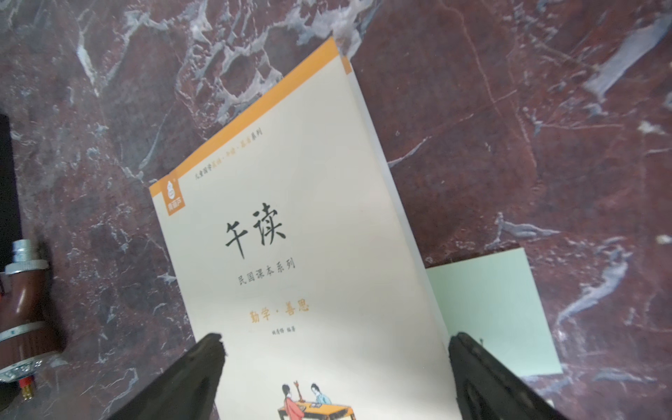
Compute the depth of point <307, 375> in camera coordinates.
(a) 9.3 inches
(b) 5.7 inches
(b)

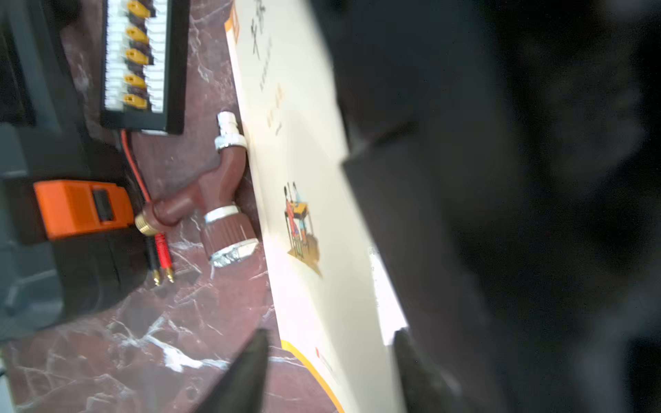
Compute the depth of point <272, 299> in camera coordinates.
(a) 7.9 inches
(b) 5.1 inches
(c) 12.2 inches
(a)

